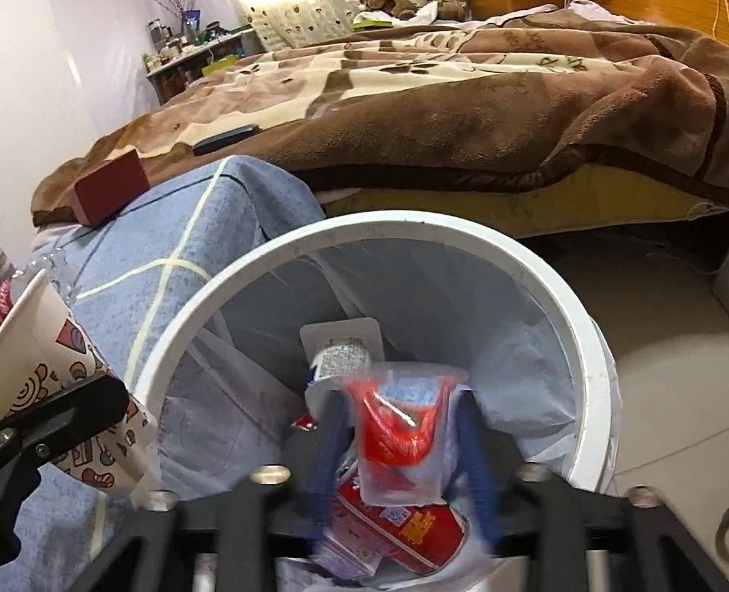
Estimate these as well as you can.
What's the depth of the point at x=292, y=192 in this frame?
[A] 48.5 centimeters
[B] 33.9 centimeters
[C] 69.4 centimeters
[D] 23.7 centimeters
A
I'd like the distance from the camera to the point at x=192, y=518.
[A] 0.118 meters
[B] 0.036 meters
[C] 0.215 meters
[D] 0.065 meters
D
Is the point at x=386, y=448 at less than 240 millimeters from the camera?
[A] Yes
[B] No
A
